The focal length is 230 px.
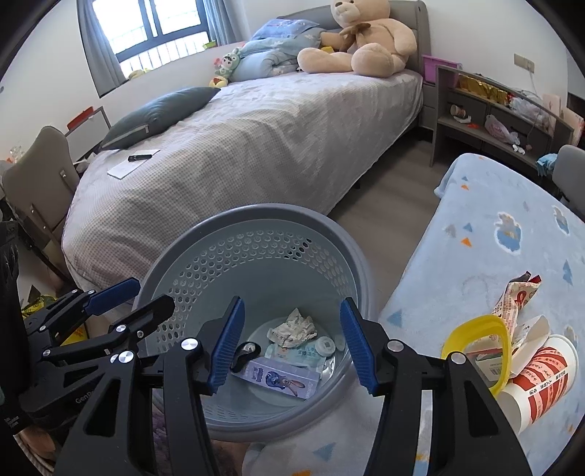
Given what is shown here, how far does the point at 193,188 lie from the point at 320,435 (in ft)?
1.475

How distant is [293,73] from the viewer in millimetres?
1125

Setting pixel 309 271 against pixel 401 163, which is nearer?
pixel 309 271

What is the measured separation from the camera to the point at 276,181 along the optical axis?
56.8 cm

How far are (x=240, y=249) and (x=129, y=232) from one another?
244mm

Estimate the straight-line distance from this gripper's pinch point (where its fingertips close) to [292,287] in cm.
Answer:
24.1

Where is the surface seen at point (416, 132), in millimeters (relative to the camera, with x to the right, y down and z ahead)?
(885, -803, 1280)

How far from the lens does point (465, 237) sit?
0.222 m

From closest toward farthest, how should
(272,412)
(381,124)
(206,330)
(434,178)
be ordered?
1. (206,330)
2. (272,412)
3. (381,124)
4. (434,178)

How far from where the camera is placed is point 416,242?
75.8cm

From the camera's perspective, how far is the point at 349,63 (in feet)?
3.082

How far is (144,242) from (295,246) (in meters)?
0.312

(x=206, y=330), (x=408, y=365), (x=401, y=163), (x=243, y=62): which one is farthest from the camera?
(x=243, y=62)

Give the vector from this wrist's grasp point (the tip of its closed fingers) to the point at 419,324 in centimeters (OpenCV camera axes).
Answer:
(11.6, 3.7, 4.5)

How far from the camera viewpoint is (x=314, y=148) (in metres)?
0.609

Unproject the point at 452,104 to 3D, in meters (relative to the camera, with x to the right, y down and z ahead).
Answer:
(0.970, -0.853, 0.902)

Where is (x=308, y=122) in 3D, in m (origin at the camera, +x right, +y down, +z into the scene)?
(0.044, -0.338, 0.555)

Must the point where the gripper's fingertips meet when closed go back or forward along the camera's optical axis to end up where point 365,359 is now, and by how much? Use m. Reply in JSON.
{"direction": "back", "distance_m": 0.054}

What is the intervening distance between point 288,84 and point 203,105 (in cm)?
35.4

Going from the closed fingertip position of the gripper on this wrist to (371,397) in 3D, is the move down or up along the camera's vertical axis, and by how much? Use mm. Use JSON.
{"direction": "down", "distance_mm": 86}

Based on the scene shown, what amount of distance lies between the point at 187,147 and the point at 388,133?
891mm

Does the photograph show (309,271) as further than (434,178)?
No

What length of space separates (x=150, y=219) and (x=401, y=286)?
438mm

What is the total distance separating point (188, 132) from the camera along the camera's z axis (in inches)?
18.77

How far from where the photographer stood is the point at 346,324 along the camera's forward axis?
0.342 ft

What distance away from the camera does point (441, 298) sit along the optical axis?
18.4 centimetres

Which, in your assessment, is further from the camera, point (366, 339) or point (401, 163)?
point (401, 163)
